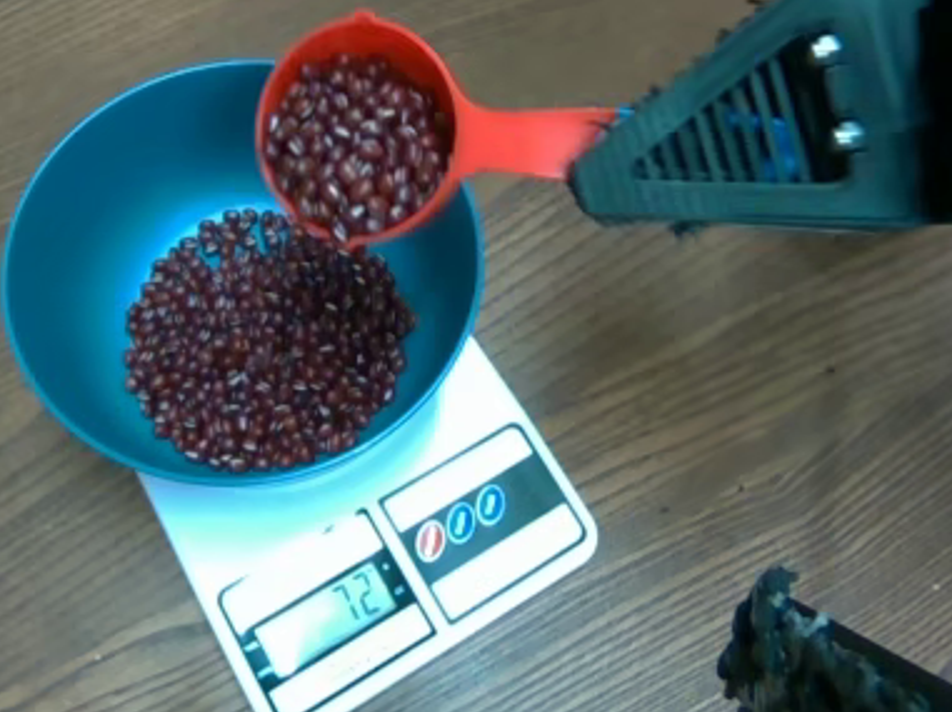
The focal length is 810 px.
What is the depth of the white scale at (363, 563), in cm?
32.4
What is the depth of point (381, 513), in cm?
32.6
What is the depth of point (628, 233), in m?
0.403
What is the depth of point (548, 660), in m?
0.323
